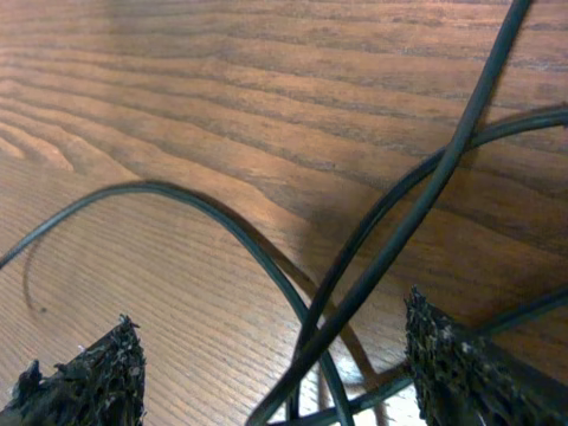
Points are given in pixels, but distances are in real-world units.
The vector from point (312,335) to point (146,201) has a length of 10.7 cm.
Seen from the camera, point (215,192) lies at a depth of 16.8 cm.
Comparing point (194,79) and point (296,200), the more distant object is point (194,79).
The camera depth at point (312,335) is 13.6 cm.
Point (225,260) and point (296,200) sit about 4.1 cm from each other.
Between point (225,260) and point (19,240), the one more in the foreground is point (225,260).
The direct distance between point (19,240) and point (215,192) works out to 16.4 cm.
